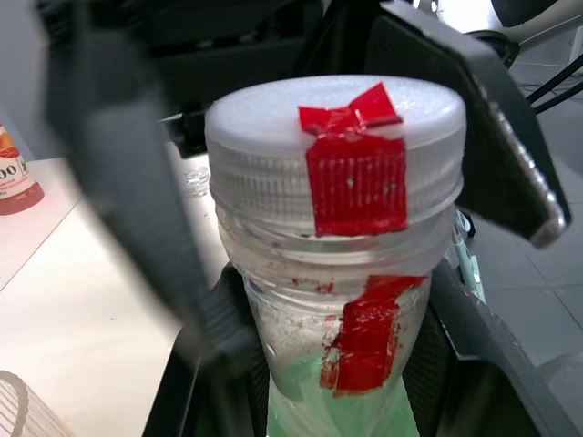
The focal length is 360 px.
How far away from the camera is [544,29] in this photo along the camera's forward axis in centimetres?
21.9

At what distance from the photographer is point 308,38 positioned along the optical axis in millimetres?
89

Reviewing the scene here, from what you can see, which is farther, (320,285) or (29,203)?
(29,203)

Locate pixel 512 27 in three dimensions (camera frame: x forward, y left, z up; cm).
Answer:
(21.6, -13.7, 11.6)

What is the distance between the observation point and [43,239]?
0.412m

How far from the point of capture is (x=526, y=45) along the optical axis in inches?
8.79

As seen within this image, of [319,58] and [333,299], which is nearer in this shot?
[333,299]

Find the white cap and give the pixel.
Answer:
(336,113)

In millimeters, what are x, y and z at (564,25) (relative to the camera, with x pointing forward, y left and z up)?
(222, -173, 120)

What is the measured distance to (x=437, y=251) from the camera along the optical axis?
56mm

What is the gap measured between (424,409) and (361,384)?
1.2cm

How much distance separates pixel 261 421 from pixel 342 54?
3.20 inches

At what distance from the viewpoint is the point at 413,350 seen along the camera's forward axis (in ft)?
0.208

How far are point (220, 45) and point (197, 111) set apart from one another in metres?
0.019

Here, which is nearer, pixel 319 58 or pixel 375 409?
pixel 375 409

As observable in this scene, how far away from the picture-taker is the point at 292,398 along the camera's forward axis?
0.068 metres

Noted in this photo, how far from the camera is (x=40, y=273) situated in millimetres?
359
